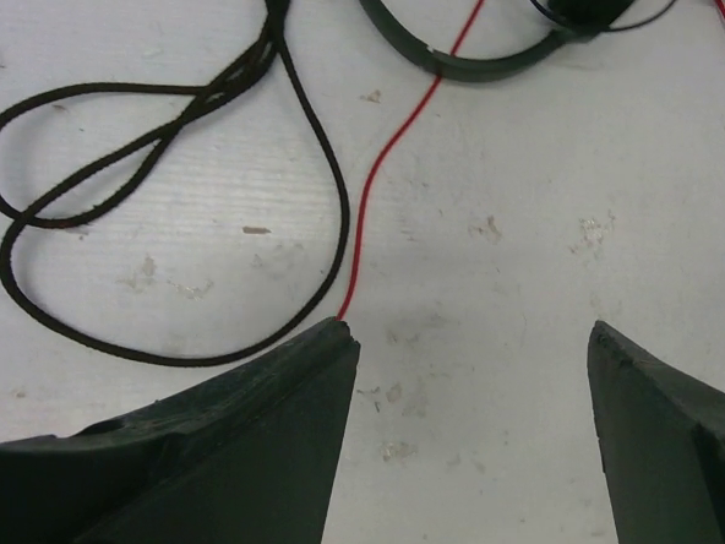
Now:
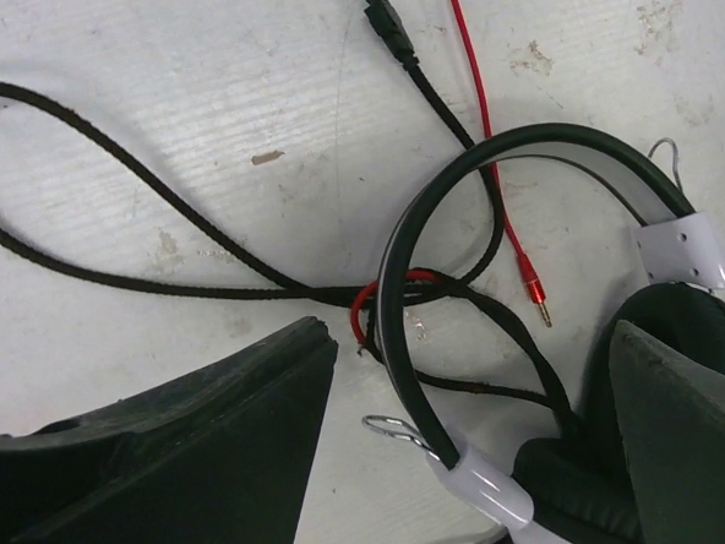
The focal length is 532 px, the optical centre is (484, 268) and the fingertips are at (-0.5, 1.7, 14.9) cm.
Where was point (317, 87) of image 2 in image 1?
[317, 194]
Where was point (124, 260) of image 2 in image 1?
[108, 268]
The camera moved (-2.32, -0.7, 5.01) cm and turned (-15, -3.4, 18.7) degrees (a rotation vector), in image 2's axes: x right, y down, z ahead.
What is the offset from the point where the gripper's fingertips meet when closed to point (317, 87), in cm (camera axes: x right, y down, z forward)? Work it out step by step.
In image 1: (317, 194)
Lens distortion: small, but the shift is too small to rely on once the turn is undone
Depth by eye ≈ 21.4 cm
Right of the camera = (x - centre x) · depth / focal length = (317 - 484) · 21.4 / 532 = -6.7 cm
Down from the camera = (y - centre y) · depth / focal length = (87 - 268) · 21.4 / 532 = -7.3 cm
Offset = (right, down, depth) - fingertips = (-6.7, -7.3, 21.4) - (-0.5, 1.7, 14.9) = (-6.2, -9.0, 6.5) cm
Is that point where the fingertips would close? no
